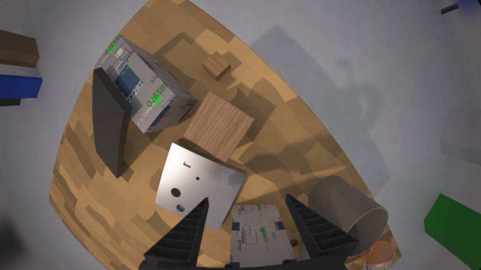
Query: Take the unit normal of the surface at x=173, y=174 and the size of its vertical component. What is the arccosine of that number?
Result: about 0°
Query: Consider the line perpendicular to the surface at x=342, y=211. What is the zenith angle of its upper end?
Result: about 90°
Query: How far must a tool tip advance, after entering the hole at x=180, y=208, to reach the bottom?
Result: about 0.007m
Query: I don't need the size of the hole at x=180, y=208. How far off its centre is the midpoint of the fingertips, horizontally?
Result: about 0.099m
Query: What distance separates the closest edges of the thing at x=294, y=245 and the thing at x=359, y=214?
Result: about 0.058m
